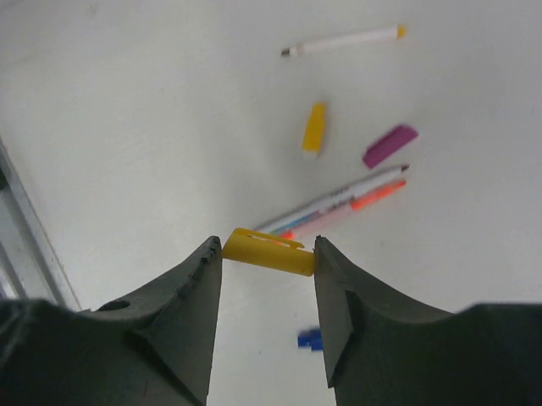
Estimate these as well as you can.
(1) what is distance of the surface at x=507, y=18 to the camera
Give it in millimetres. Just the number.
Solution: 231
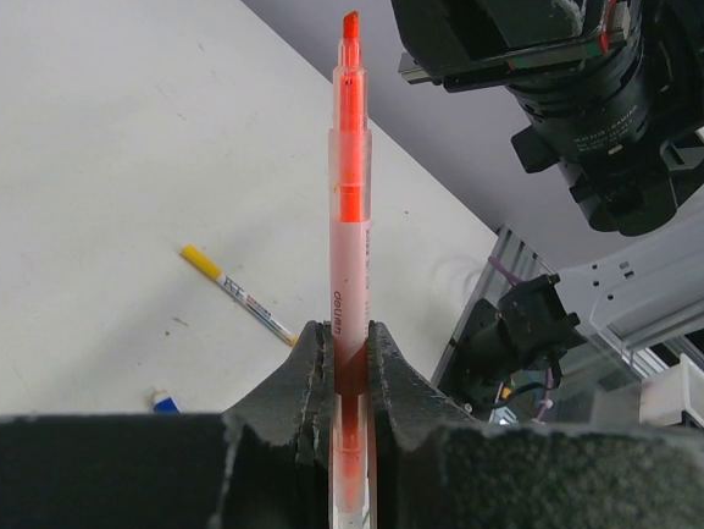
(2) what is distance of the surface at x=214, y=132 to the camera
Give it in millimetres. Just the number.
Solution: 569
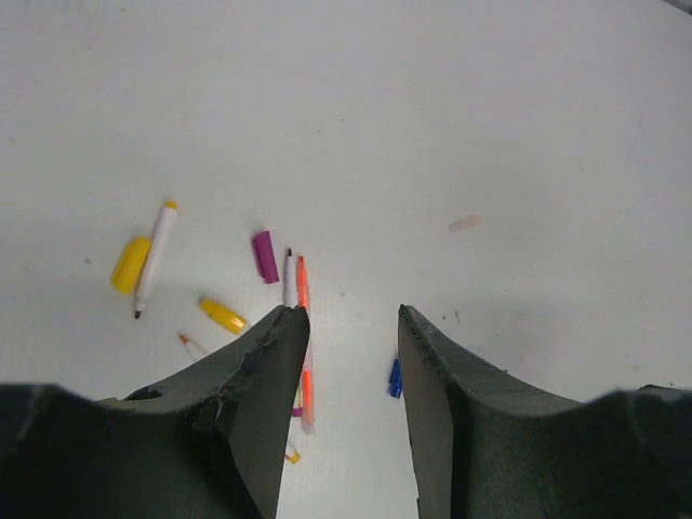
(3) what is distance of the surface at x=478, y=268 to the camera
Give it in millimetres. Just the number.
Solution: 436
